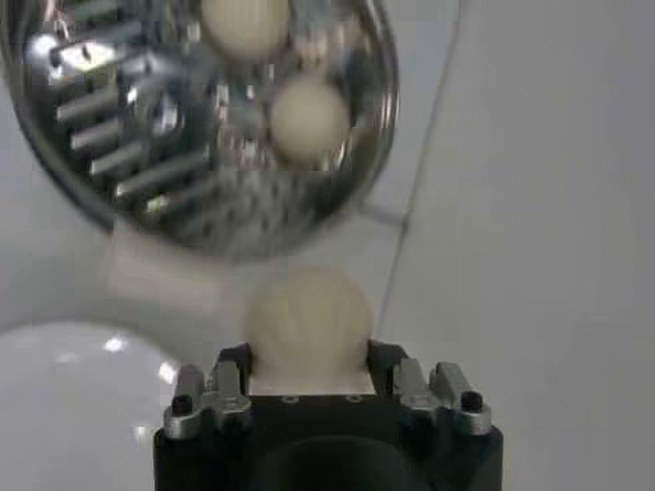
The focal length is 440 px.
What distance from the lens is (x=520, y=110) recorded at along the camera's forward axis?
787 millimetres

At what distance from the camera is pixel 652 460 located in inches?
35.50

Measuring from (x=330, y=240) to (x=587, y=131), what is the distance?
1.933 ft

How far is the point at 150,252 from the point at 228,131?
0.141 m

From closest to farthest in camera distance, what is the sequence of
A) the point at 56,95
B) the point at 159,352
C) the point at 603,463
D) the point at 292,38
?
the point at 56,95, the point at 292,38, the point at 159,352, the point at 603,463

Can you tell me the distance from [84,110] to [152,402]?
0.309 meters

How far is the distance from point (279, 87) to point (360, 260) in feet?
0.941

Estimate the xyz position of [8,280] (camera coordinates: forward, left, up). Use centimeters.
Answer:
(41.3, 32.0, -3.5)

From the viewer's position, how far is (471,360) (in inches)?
27.59

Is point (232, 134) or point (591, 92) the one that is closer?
point (232, 134)

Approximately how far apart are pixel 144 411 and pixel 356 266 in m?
0.323

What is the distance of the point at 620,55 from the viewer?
0.911 m

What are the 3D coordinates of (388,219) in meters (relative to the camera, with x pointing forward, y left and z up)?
(0.645, -0.087, 0.037)

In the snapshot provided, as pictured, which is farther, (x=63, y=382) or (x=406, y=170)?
(x=406, y=170)

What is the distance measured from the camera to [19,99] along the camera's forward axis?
0.870 feet

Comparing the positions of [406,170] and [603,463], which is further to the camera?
[603,463]

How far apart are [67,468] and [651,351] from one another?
1.037 meters

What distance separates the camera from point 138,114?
344 mm

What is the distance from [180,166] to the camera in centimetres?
36.0

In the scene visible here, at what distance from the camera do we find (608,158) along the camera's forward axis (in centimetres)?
89.0

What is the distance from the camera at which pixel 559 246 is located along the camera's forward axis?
0.813m

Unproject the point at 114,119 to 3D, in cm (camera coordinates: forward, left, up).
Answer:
(33.3, 16.8, 9.9)

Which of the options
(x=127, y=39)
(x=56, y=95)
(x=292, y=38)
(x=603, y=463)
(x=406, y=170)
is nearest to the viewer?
(x=56, y=95)
